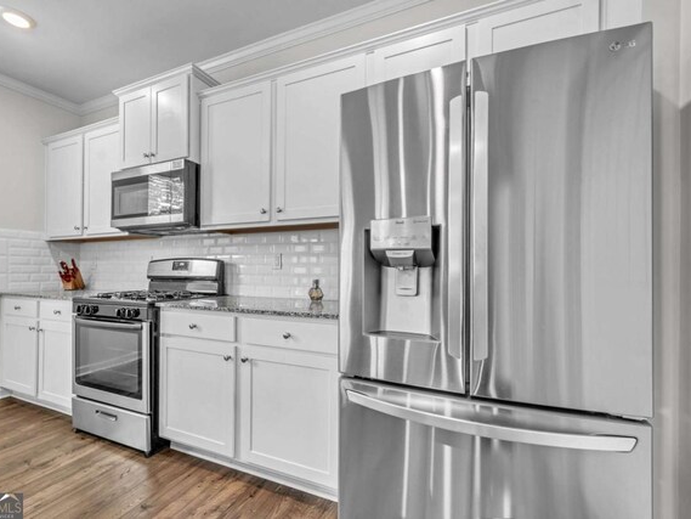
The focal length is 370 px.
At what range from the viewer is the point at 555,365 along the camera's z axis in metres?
0.99

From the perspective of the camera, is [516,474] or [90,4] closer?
[516,474]

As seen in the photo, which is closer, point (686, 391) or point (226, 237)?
point (686, 391)

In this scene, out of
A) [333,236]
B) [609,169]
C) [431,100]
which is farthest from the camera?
[333,236]

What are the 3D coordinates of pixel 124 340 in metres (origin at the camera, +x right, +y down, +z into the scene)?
(-1.34, 0.49, 2.22)

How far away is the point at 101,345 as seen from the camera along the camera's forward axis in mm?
2328

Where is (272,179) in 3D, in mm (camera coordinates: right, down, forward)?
(-440, -481, 2231)

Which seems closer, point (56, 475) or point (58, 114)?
point (56, 475)

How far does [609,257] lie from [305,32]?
7.65 feet

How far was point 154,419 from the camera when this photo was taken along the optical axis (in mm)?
2172

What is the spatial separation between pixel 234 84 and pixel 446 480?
2354 mm

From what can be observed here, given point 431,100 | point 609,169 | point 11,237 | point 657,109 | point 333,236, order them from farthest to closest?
point 11,237
point 333,236
point 657,109
point 431,100
point 609,169

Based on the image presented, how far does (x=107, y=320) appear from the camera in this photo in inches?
89.9

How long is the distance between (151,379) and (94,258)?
1.99m

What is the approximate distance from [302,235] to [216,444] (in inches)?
52.0

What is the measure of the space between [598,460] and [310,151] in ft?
5.91

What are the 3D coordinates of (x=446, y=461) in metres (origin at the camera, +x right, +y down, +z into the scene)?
(0.29, 0.59, 1.10)

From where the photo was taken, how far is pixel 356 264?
4.14 ft

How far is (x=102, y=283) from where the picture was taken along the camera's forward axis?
3.44 meters

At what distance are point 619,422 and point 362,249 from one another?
82cm

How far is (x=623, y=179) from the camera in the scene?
95 centimetres

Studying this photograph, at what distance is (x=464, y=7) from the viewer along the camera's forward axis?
211 cm

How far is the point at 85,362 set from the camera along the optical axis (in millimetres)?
2411
